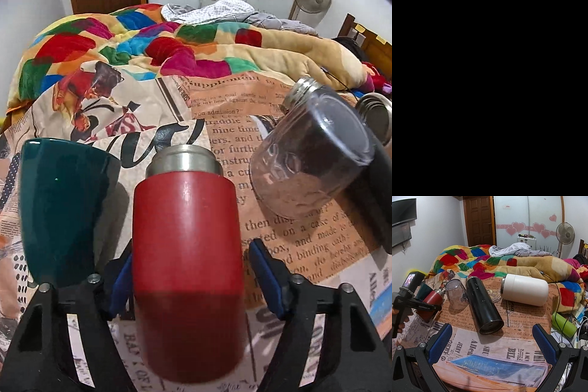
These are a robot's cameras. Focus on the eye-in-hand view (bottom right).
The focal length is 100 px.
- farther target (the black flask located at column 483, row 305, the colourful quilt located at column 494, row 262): colourful quilt
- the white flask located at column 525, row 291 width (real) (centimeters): 7.8
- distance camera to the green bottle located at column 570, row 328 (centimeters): 30.7
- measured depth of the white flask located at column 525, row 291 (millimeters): 245
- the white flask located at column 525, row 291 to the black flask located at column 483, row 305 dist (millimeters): 117
